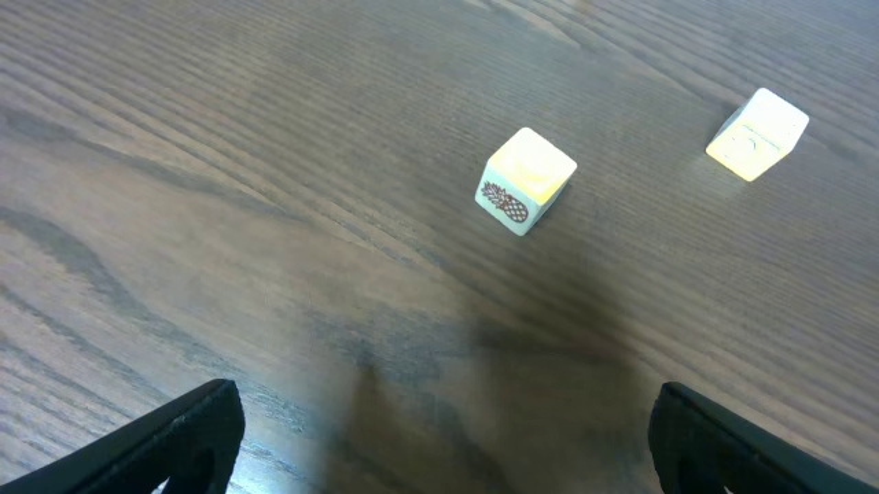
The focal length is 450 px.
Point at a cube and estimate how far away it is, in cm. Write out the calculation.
Position in the image: (529, 169)
Edge pixels: (493, 216), (550, 144)
Size in the image = sqrt((550 - 493)^2 + (216 - 144)^2) = 92 px
Real size: about 4.0 cm
Distance from the camera = focal length * real size / size in the image = 450 * 4.0 / 92 = 19.6 cm
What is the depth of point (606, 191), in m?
0.22
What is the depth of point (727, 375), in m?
0.19
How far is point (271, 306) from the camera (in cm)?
17.7
